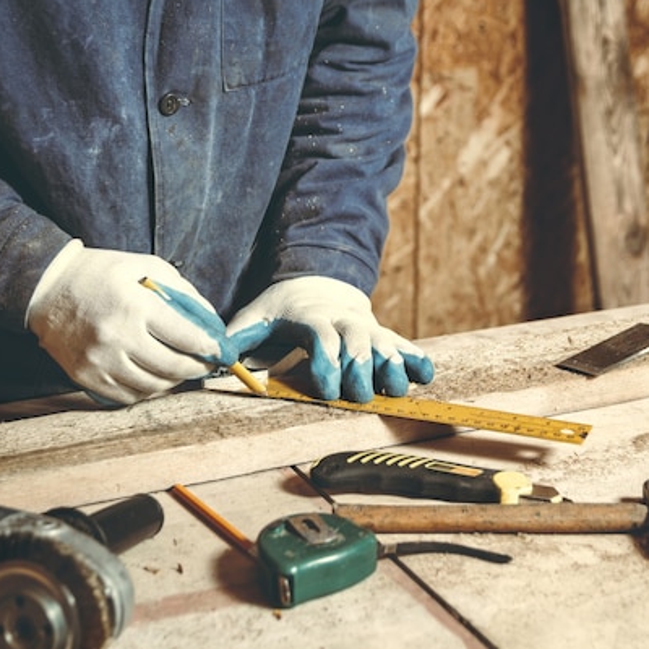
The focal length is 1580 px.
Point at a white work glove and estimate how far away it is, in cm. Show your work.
Location: (124, 323)
Edge pixels: (34, 291), (232, 361)
Span in the image = sqrt((232 - 34)^2 + (361 - 291)^2) = 210 px
True span ≈ 16.5 cm
Depth = focal length * true span / span in the image = 1580 * 16.5 / 210 = 124.1 cm
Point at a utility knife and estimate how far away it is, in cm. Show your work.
Location: (424, 479)
Edge pixels: (310, 469), (560, 495)
Span in the image = sqrt((560 - 310)^2 + (495 - 469)^2) = 251 px
True span ≈ 17.9 cm
Depth = focal length * true span / span in the image = 1580 * 17.9 / 251 = 112.7 cm
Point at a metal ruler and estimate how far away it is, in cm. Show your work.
Location: (446, 416)
Edge pixels: (268, 390), (586, 432)
Span in the image = sqrt((586 - 268)^2 + (432 - 390)^2) = 321 px
True span ≈ 24.8 cm
Depth = focal length * true span / span in the image = 1580 * 24.8 / 321 = 122.1 cm
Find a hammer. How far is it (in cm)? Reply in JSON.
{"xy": [534, 518], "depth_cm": 107.8}
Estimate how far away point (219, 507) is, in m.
1.130
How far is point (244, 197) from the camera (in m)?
1.503
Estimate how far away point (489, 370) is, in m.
1.328
